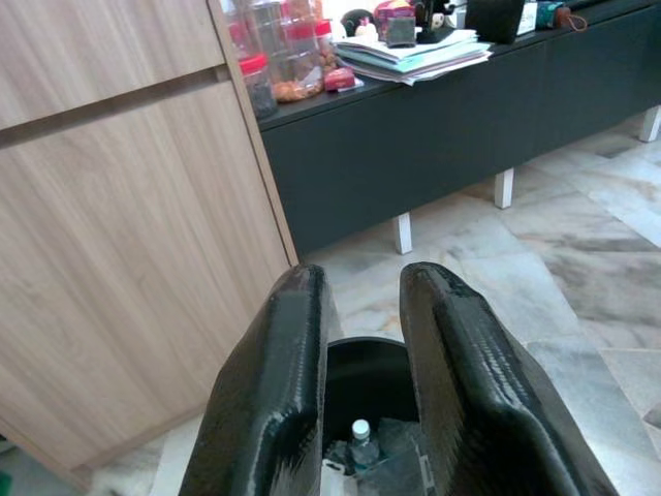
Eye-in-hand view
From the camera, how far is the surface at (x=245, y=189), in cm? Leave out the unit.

69.8

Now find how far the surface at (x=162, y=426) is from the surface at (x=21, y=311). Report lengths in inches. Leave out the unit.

15.7

